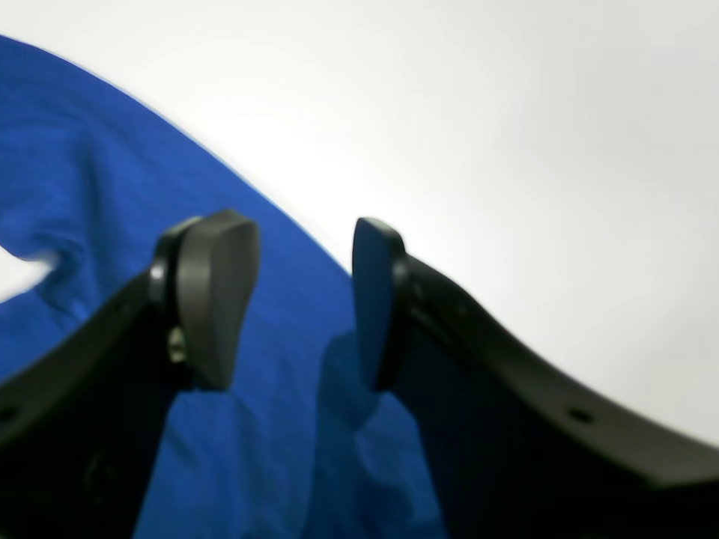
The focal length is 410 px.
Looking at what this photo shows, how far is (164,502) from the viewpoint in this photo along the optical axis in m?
0.204

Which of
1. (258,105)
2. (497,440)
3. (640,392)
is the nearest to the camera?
(497,440)

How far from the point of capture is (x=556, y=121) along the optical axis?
0.230 metres

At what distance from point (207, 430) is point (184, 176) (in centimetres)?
15.4

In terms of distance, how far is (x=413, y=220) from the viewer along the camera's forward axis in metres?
0.225

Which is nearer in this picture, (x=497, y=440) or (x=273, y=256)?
(x=497, y=440)

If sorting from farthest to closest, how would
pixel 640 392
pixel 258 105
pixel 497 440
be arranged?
pixel 258 105, pixel 640 392, pixel 497 440

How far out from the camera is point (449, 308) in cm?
8.2

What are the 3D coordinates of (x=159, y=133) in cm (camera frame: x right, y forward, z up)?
(-13.5, 26.4, 9.2)

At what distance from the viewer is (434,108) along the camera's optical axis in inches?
9.55

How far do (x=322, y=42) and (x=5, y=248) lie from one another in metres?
0.260

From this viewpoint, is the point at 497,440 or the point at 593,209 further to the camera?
the point at 593,209

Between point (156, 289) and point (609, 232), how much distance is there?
208 millimetres

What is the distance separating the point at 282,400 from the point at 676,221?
20.8cm

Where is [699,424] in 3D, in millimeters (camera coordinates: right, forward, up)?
(139, 183, -64)

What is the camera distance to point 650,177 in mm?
215

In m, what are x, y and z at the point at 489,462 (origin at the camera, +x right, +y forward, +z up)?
(0.020, 0.067, -0.030)

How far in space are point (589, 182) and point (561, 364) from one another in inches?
3.64

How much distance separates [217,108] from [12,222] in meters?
0.169

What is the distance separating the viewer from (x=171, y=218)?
0.246 m

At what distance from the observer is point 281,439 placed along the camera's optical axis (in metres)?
0.204

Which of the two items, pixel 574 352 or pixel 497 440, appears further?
pixel 574 352

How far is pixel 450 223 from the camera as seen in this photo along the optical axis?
0.727 ft
